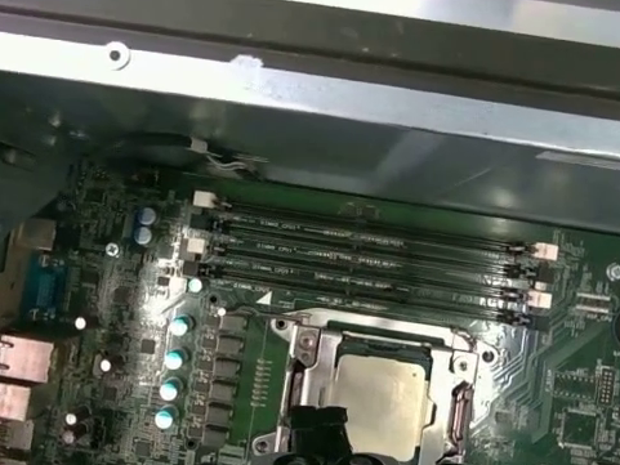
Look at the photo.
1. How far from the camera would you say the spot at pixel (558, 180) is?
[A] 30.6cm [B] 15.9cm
B
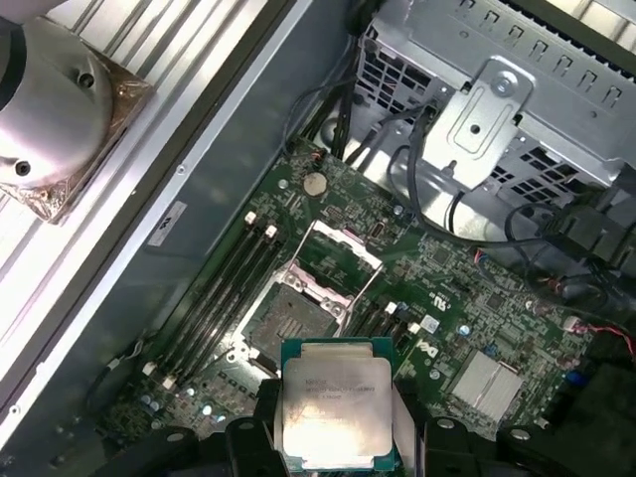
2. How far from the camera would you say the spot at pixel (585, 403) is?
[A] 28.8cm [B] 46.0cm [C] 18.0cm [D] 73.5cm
A
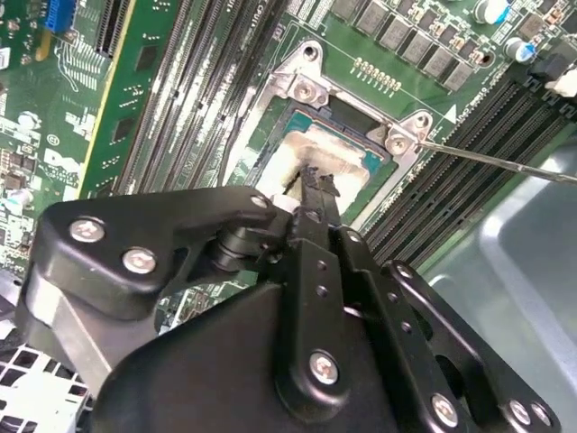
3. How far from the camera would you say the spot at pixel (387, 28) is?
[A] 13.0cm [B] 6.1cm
A
